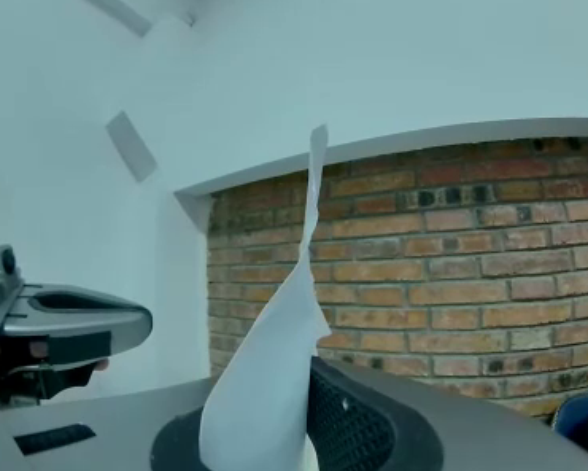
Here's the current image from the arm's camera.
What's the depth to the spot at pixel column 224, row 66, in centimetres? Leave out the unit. 73.4
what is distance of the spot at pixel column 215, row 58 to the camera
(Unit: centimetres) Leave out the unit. 77.5
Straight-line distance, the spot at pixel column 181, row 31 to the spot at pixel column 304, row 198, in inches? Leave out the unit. 38.9
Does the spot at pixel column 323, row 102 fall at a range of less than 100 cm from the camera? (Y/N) Y
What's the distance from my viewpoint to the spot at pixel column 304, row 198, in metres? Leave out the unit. 0.700
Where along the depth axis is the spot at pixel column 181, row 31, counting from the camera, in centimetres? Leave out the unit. 84.4
